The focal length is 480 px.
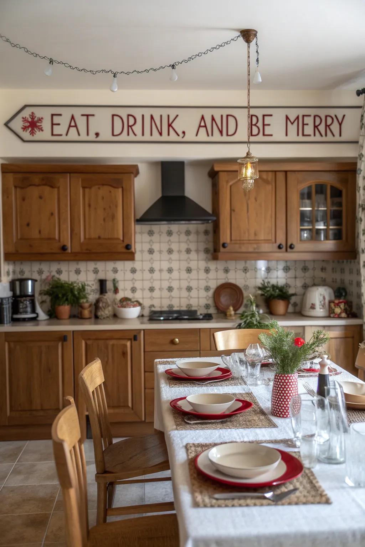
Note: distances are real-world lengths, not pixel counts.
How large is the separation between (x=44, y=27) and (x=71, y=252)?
160 centimetres

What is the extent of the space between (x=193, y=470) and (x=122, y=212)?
2.70m

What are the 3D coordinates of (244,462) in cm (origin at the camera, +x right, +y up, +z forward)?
(17, -52, 130)

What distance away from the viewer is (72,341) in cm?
358

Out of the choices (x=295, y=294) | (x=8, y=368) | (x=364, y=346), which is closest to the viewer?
(x=364, y=346)

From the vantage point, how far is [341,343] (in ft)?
12.1

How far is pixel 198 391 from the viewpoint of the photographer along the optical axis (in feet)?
6.63

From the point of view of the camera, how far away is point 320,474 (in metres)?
1.27

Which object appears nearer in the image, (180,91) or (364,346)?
(364,346)

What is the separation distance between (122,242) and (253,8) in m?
1.89

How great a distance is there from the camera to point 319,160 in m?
3.96

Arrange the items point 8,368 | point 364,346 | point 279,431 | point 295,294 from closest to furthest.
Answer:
point 279,431, point 364,346, point 8,368, point 295,294

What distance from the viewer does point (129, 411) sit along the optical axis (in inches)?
142

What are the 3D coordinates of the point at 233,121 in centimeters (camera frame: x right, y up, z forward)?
(40, 120, 377)

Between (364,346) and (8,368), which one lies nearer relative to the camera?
(364,346)

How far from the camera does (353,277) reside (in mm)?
3961

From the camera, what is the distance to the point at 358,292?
12.6 ft

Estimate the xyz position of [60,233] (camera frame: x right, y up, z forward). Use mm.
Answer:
(-951, 315, 3709)

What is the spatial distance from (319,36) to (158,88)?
1313 millimetres

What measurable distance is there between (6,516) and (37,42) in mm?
2731

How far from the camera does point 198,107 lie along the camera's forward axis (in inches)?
148

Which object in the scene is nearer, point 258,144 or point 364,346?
point 364,346

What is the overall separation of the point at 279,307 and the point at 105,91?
223 cm
